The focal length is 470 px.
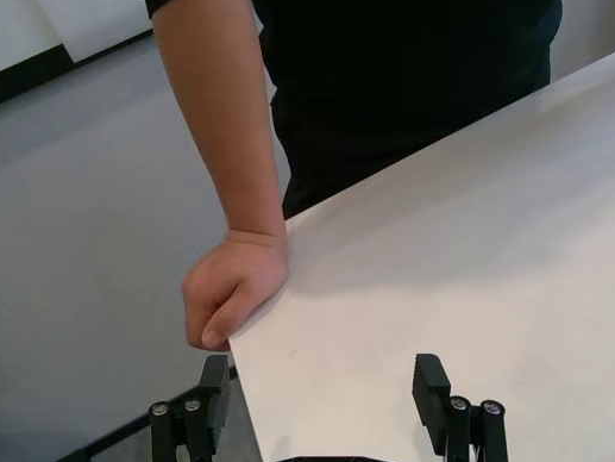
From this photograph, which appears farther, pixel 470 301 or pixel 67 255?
pixel 67 255

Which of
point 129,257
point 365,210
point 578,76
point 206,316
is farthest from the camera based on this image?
point 129,257

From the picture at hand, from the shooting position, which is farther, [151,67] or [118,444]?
[118,444]

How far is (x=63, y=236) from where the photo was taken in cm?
116.8

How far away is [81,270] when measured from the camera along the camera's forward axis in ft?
4.00

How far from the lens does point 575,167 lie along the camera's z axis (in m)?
0.38

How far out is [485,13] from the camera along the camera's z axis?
0.46 meters

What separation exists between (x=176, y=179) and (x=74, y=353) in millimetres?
592

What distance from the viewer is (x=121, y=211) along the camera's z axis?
47.25 inches

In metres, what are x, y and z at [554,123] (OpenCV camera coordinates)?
(0.238, -0.103, 0.460)

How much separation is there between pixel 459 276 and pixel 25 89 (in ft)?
3.48

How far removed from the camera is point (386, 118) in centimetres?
52.9

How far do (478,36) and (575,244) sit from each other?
0.860ft

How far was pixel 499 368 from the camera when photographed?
0.25 metres

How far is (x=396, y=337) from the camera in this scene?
0.29m

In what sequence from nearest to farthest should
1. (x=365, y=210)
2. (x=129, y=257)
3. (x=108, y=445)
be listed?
1. (x=365, y=210)
2. (x=129, y=257)
3. (x=108, y=445)

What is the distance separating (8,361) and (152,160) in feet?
2.28

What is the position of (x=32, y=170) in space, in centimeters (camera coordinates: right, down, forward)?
(-65.2, -14.3, 108.5)

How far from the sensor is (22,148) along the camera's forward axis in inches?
41.72

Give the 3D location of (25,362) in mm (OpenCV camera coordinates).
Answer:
(-792, 369, 1261)

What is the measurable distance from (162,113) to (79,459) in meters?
1.08

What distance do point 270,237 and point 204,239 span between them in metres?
0.96

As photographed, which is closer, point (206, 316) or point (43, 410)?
point (206, 316)
